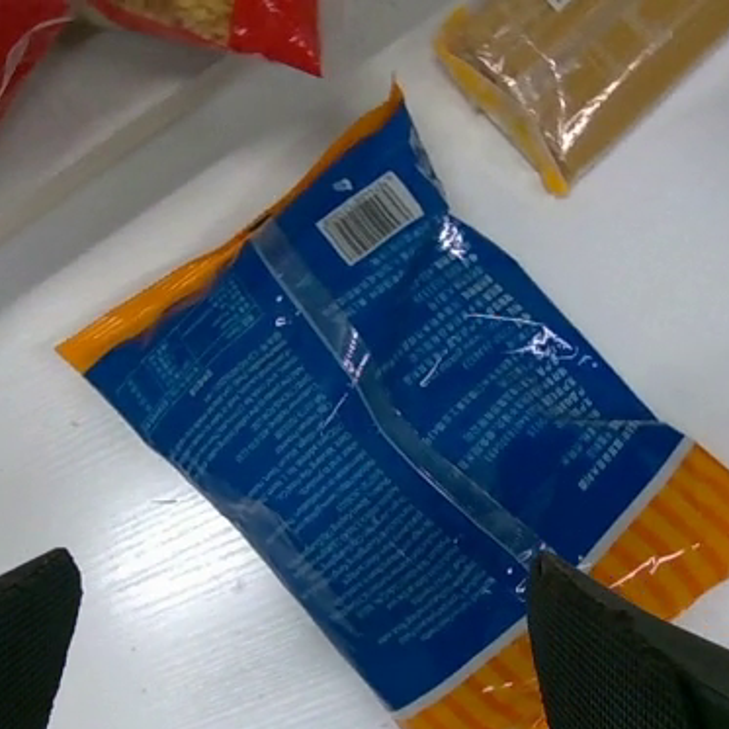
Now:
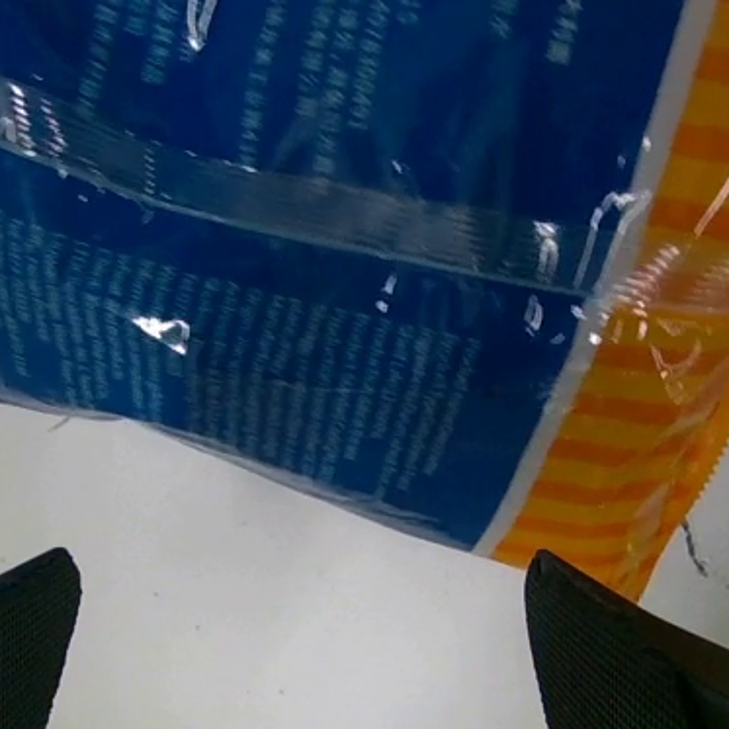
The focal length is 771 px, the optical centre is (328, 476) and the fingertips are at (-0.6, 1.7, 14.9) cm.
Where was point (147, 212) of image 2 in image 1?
[375, 431]
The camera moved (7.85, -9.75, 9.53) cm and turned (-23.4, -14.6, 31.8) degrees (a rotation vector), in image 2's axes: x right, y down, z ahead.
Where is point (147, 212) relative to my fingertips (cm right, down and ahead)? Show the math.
Same point in image 1: (375, 431)
Lens distortion: small
Without the rotation = (375, 431) rotated by (23.4, 14.6, -31.8) degrees = (457, 11)
Parallax in x = 457 − 147 = 310 px
Pixels from centre = 457 − 328 = 129 px
Depth = (focal length × move right − pixels from centre × move ahead) ÷ parallax = (771 × 7.85 − 129 × 9.53) ÷ 310 = (6052.35 − 1229.37) ÷ 310 = 4822.98 ÷ 310 = 15.6 cm
Right of the camera = (x − centre x) × depth ÷ focal length = (147 − 328) × 15.6 ÷ 771 = -3.7 cm
Down from the camera = (y − centre y) × depth ÷ focal length = (212 − 476) × 15.6 ÷ 771 = -5.3 cm
Offset = (right, down, depth) − fingertips = (-3.7, -5.3, 15.6) − (-0.6, 1.7, 14.9) = (-3.1, -7.0, 0.7) cm
If I closed now, would that point be between the fingertips? no
